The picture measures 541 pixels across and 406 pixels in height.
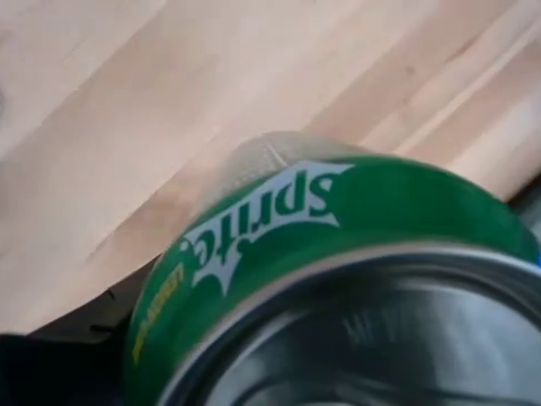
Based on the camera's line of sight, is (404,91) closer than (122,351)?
No

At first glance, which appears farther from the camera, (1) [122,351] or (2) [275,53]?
(2) [275,53]

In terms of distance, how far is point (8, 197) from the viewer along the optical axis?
0.910 ft

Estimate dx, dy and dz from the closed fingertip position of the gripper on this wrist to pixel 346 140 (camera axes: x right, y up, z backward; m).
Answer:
(0.059, 0.077, -0.234)

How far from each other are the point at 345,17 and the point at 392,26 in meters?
0.047

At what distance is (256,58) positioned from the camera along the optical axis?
29.3cm

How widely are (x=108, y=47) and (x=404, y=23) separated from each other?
0.243 meters

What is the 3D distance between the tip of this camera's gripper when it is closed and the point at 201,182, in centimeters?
22.2

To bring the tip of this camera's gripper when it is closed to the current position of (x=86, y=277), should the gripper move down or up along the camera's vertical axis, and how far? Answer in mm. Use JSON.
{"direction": "down", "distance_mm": 47}

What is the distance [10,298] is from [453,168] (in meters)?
0.440

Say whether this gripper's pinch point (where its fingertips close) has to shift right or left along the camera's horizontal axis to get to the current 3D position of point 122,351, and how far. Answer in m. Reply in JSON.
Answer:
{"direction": "left", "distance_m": 0.038}

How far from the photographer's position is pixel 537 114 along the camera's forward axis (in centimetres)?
40.0

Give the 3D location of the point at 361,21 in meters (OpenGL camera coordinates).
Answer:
(0.076, 0.152, -0.308)

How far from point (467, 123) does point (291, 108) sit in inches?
7.66

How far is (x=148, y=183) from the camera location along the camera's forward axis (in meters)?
0.303

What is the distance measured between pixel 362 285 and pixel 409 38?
328 mm

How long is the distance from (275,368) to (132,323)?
1.06 inches

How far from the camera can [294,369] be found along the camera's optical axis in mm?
63

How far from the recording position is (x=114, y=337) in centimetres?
6.2

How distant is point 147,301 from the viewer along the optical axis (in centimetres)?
6.9

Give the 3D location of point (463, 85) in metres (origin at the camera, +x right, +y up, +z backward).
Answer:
(0.191, 0.116, -0.359)

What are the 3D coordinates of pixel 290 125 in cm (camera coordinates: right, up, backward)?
(1.7, 6.7, -32.2)

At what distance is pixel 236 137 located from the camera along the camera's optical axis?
311mm

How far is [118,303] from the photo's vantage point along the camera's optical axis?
0.239ft

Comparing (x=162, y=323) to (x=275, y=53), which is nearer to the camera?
(x=162, y=323)
